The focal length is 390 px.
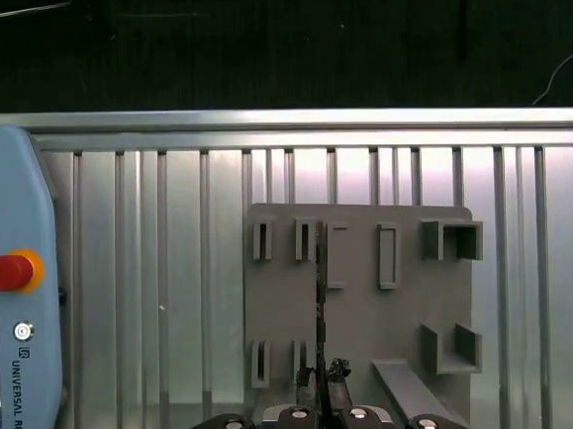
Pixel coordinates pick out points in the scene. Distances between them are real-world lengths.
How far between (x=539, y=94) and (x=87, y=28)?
141.5 cm

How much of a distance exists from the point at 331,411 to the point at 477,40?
1.37 meters

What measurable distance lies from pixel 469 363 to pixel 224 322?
21.5 centimetres

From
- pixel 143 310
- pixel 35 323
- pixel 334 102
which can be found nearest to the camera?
pixel 35 323

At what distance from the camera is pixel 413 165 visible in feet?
1.22

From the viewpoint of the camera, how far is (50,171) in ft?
1.20

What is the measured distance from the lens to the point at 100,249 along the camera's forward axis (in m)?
0.36

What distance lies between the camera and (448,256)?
1.167 feet

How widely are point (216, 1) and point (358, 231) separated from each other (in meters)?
1.12

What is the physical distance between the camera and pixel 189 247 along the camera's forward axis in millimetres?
364

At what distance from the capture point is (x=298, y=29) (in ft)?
3.96

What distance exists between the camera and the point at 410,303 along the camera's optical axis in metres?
0.35

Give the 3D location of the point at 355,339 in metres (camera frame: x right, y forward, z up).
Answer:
(0.063, 0.354, -0.114)

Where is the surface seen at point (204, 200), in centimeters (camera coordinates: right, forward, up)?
(-7.6, 36.7, 1.3)

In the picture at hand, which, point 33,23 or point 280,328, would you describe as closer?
point 280,328

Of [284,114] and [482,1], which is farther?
[482,1]

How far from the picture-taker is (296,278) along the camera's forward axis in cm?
35.7

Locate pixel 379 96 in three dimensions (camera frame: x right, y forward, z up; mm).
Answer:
(284, 1196, 361)

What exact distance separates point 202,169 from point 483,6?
125.0cm

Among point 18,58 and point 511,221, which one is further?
point 18,58

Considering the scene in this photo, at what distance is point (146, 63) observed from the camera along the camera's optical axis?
1.21m

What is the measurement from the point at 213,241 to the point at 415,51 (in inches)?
43.06

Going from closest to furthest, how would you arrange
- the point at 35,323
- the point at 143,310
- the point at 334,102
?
the point at 35,323 < the point at 143,310 < the point at 334,102
